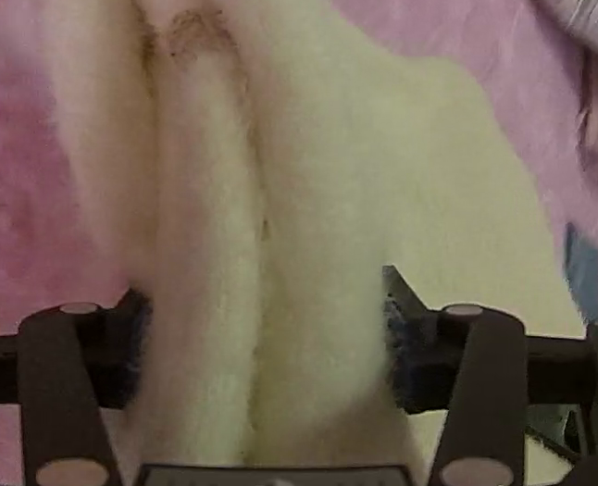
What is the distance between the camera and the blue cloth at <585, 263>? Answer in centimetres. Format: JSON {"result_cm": 91.3}
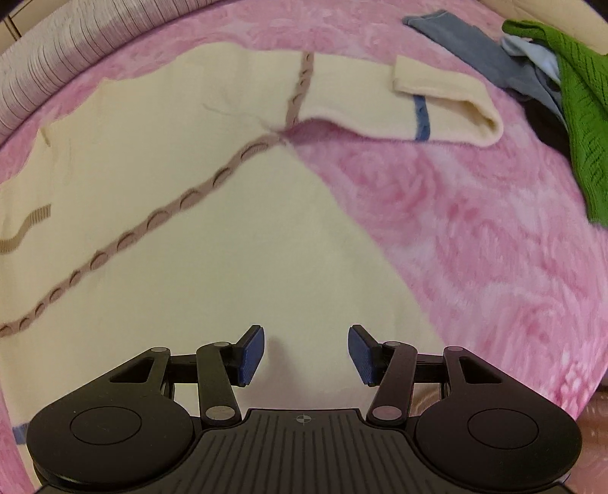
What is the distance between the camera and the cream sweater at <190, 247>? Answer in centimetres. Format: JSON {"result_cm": 20.0}
